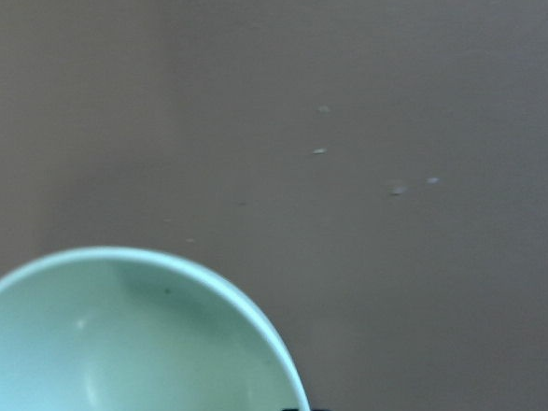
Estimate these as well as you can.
**Question:** I want to know how far the spot at pixel (292, 182) is from the camera.
**Answer:** 202 mm

**Question:** Tell me how far into the scene the spot at pixel (366, 11) sits, measured from the camera.
**Answer:** 186 mm

**Question:** Determine whether the spot at pixel (410, 162) is located at a distance greater than 250 mm from the camera. Write 1 for yes and 0 for no.
**Answer:** 0

**Question:** At what distance from the camera does the spot at pixel (28, 117) appear?
**Answer:** 233 mm

**Question:** Estimate the distance from the camera to the spot at pixel (251, 161).
**Answer:** 205 mm

**Question:** Give me the depth of the spot at pixel (180, 152).
**Answer:** 214 mm

**Question:** How far off is the spot at pixel (447, 106) from whoever took this picture?
**Answer:** 182 mm

